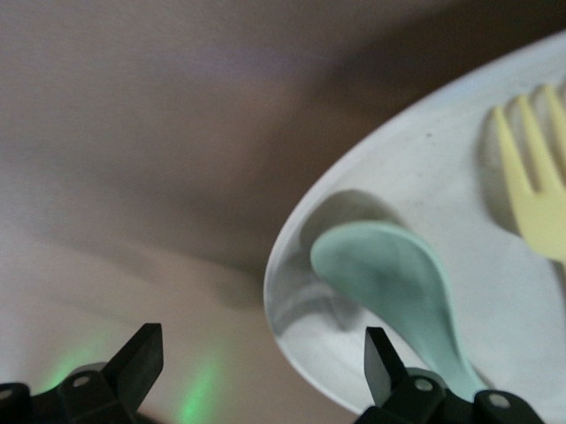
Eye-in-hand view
The teal spoon at pixel (376, 262) sits 0.076 m from the gripper's fingertips.
With respect to the fingers, the plate at pixel (425, 172) is located on the right.
To grasp the fork at pixel (537, 205), the jaws have to slide right.
